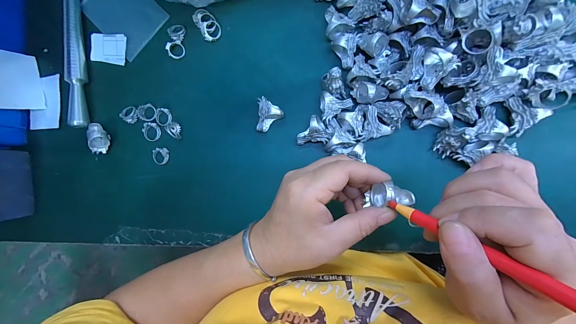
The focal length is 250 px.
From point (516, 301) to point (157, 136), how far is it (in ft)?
1.18

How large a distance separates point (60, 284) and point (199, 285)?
60.82 inches

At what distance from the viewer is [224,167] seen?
1.017 feet

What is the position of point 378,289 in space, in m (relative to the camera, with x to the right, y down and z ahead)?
(0.073, 0.103, 0.199)

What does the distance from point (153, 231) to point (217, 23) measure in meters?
0.28

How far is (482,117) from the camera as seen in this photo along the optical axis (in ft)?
0.85

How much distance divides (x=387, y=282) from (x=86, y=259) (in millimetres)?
1462

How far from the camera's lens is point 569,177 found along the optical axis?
258mm

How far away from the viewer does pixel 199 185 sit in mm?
316

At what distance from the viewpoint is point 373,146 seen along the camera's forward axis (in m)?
0.28

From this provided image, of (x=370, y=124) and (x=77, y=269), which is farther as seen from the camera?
(x=77, y=269)

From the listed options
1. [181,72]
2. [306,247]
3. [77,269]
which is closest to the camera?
[306,247]

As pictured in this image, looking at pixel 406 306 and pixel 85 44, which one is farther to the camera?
pixel 85 44

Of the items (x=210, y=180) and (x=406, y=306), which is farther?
(x=210, y=180)

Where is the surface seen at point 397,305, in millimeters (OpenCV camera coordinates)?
(83, 110, 187)

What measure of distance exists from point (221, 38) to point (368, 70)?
18.6 centimetres

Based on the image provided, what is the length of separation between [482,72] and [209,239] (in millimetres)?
349

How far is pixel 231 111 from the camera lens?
30.5cm

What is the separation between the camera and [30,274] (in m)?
1.24

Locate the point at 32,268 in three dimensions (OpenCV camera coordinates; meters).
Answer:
(-1.279, 0.533, 1.229)

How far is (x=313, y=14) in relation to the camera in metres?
0.30

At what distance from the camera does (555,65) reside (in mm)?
239

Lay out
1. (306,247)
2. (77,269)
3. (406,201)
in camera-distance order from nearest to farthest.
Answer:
1. (306,247)
2. (406,201)
3. (77,269)
